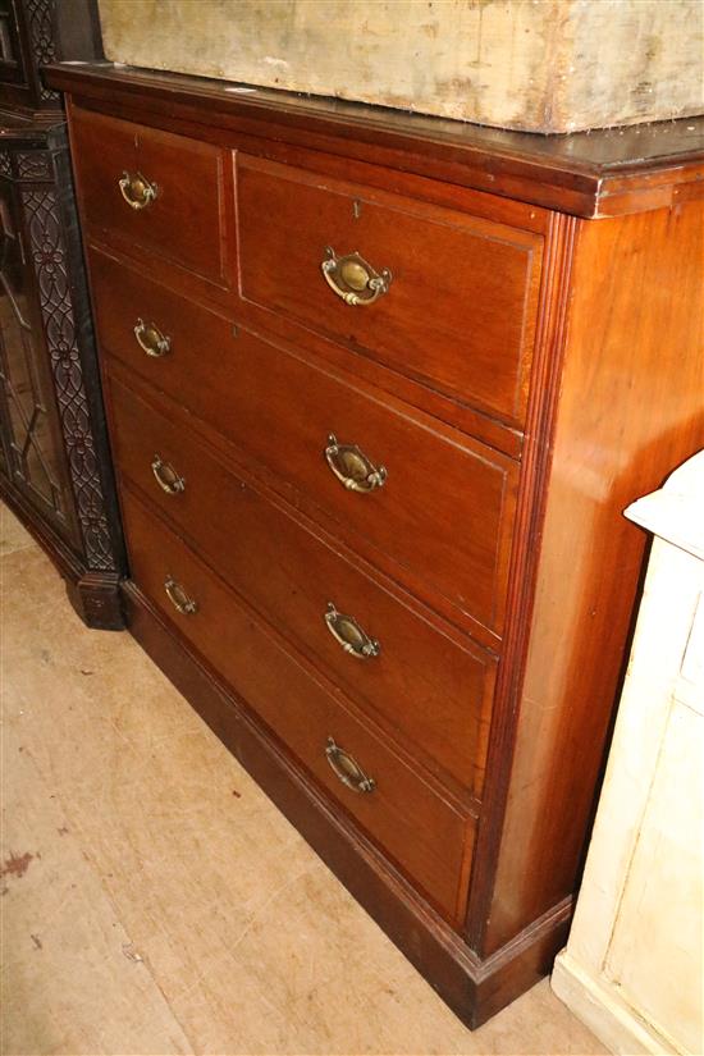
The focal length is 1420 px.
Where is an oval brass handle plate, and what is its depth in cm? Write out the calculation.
Position in the image: (355, 278)
Endpoints: (321, 263), (387, 292)
Apparent size = sqrt((387 - 321)**2 + (292 - 263)**2) = 72 px
Actual size ~ 9.3 cm
Distance from the camera = focal length * actual size / apparent size = 1420 * 9.3 / 72 = 183.4 cm
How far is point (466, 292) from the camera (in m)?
1.709
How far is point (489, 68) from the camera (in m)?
1.691
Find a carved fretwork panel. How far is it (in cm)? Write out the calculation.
Position in the image: (68, 371)
Endpoints: (37, 192), (101, 568)
Apparent size = sqrt((101 - 37)**2 + (568 - 192)**2) = 381 px
Actual size ~ 70.9 cm
Distance from the camera = focal length * actual size / apparent size = 1420 * 70.9 / 381 = 264.2 cm
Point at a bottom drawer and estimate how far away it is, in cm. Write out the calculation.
Position in the image: (306, 716)
Endpoints: (122, 497), (464, 885)
Apparent size = sqrt((464 - 122)**2 + (885 - 497)**2) = 517 px
Actual size ~ 84.4 cm
Distance from the camera = focal length * actual size / apparent size = 1420 * 84.4 / 517 = 231.8 cm
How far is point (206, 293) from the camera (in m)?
2.156
